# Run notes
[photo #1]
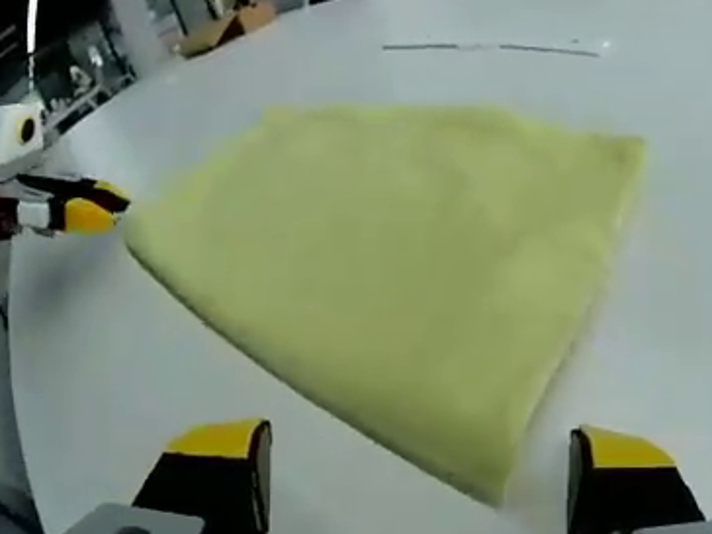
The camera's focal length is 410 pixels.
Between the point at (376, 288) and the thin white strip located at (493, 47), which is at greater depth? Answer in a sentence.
The thin white strip located at (493, 47) is further.
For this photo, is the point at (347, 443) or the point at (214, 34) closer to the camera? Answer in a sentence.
The point at (347, 443) is closer.
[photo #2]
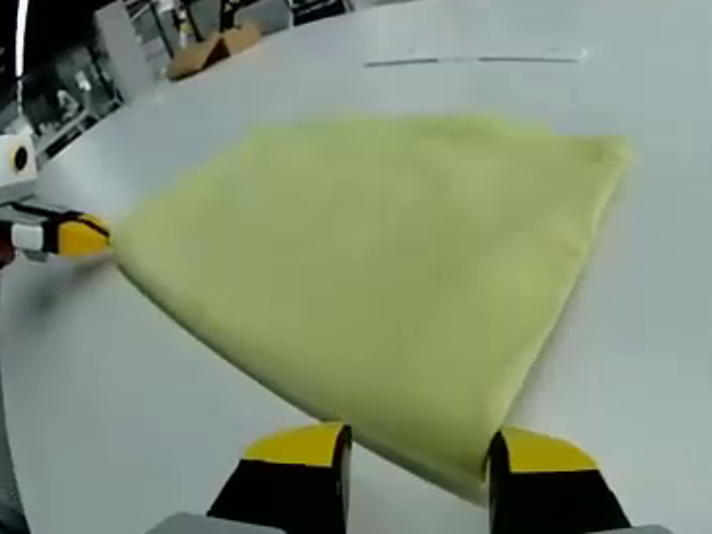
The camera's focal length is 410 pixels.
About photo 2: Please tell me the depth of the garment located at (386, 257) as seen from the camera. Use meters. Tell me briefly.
Maybe 0.197 m.
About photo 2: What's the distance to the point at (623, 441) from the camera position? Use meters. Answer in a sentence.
It's 0.098 m away.
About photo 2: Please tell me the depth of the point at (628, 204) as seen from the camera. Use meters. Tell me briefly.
Roughly 0.176 m.
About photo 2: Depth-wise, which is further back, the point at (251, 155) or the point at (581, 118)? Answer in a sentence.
The farther one is the point at (251, 155).
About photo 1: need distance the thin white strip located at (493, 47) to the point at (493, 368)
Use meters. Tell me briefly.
Estimated: 0.390 m.
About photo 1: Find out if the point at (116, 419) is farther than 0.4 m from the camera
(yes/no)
No
